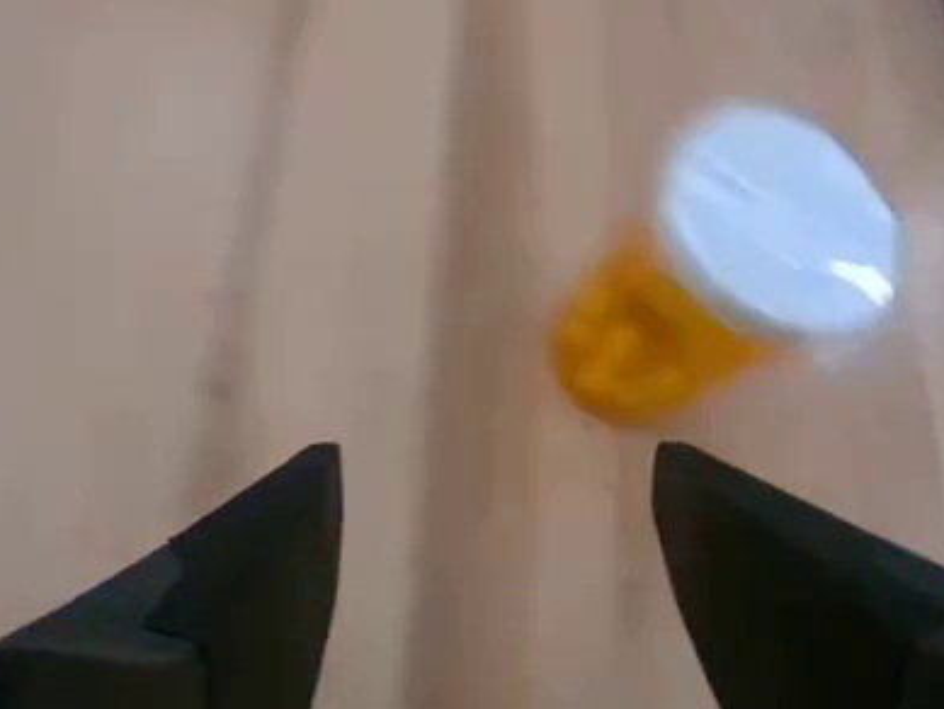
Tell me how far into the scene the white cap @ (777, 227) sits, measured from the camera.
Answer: 138 millimeters.
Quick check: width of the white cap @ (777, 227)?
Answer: 46 millimeters.
